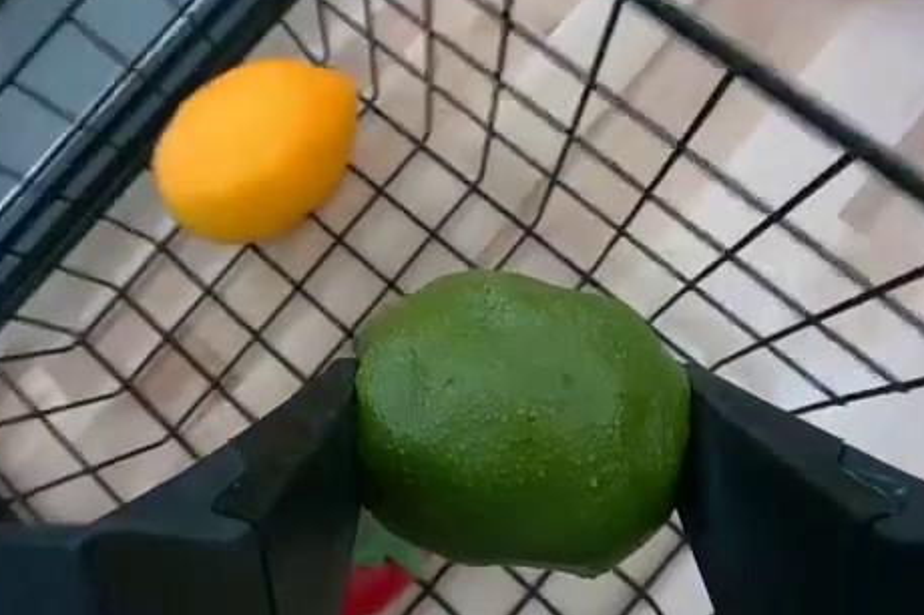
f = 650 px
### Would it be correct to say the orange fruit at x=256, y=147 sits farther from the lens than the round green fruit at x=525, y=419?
Yes

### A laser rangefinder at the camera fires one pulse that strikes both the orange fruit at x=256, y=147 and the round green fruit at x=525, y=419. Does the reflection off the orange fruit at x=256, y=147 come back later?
Yes

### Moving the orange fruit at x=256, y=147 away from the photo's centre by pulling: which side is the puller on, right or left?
Left

